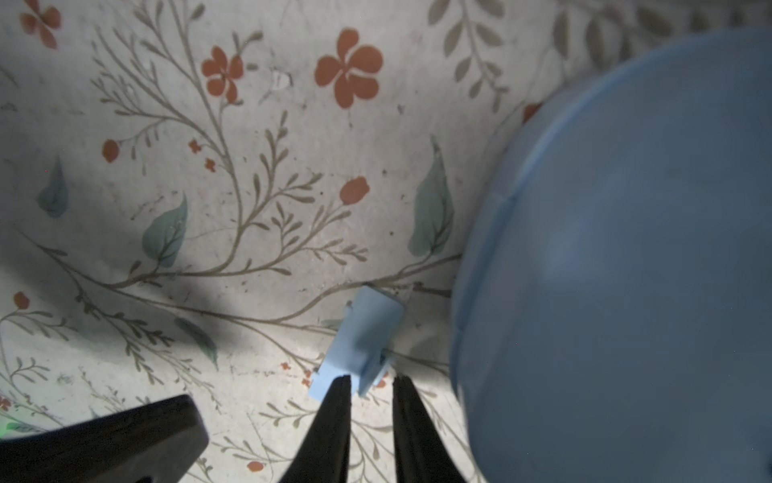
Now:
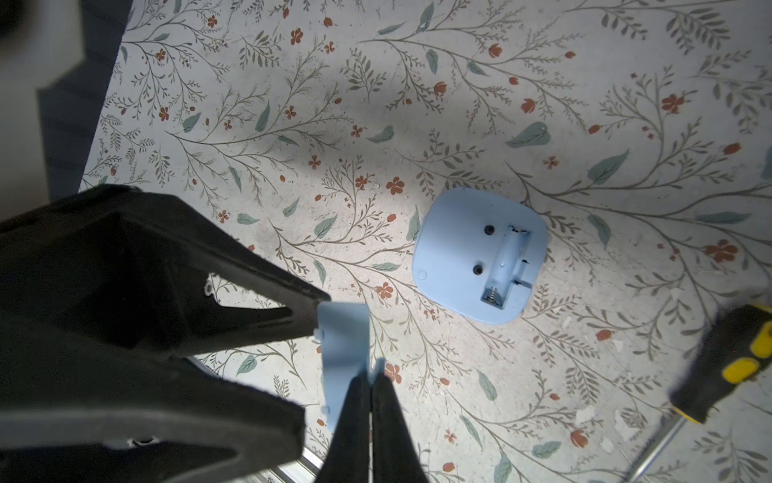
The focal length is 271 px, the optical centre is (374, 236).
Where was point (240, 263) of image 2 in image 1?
moved
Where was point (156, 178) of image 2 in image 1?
out of view
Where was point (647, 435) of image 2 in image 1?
out of view
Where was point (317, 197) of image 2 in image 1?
[106, 148]
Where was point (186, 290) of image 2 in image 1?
moved
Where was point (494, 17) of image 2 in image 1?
out of view
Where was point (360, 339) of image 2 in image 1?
moved
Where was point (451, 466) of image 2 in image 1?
out of view
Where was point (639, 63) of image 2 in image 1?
out of view
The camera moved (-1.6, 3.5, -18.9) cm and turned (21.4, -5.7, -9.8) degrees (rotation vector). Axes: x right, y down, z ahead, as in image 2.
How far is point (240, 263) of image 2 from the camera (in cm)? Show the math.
Same point in image 1: it moved, so can't triangulate
Estimated depth ≈ 10.2 cm
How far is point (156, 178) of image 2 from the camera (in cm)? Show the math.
Same point in image 1: out of view, so can't triangulate
Estimated depth ≈ 36.9 cm
